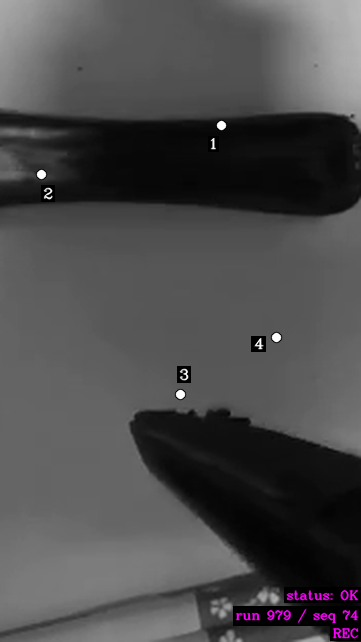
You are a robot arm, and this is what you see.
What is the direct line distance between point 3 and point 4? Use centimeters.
2.4 centimetres.
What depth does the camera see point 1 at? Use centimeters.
12.9 centimetres.
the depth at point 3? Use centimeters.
14.3 centimetres.
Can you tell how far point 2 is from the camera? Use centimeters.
11.9 centimetres.
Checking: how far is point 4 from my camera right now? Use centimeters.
14.5 centimetres.
